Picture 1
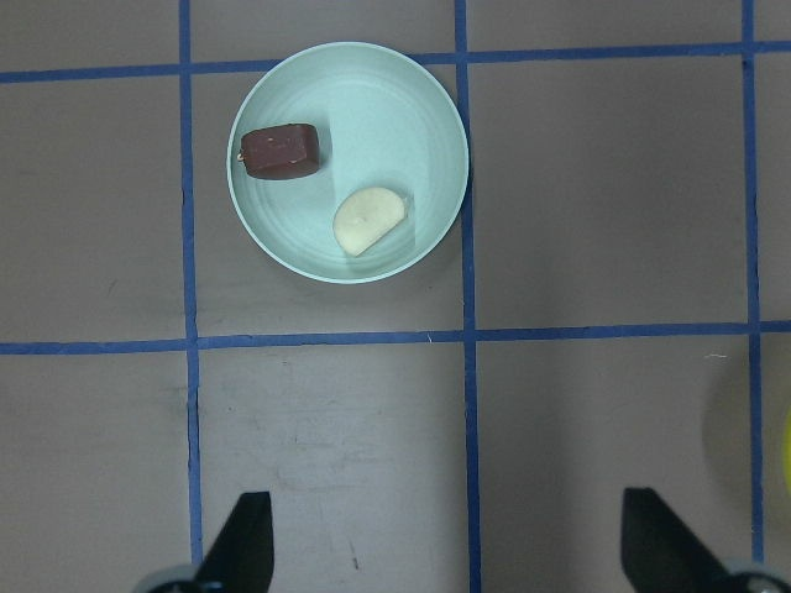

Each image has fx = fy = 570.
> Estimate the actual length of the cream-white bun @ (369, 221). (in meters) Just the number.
0.066
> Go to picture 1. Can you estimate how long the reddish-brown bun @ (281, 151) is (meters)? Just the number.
0.063
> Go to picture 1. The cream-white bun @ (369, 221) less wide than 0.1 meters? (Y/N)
Y
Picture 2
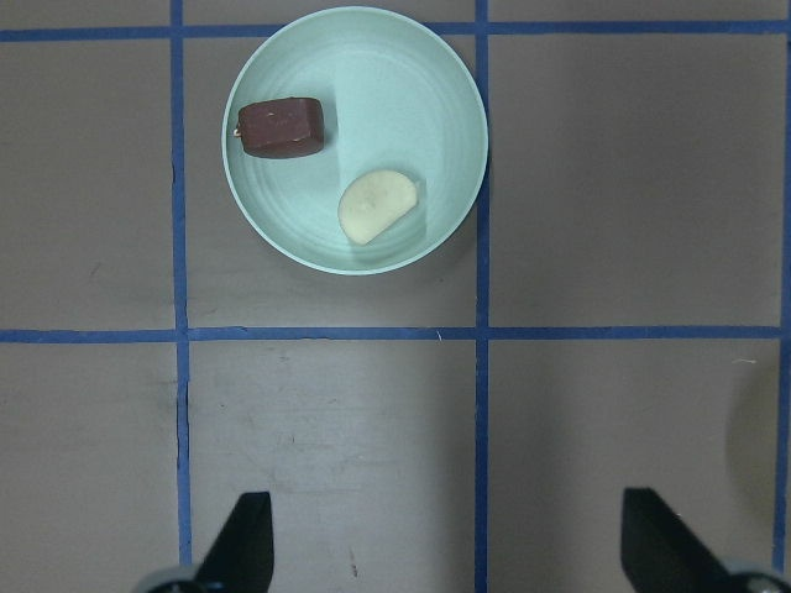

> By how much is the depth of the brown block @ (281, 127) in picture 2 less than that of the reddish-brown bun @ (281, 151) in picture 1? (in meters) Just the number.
0.078
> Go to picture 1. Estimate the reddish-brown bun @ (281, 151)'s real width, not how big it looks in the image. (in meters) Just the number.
0.044
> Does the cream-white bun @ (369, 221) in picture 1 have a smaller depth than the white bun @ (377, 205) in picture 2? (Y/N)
N
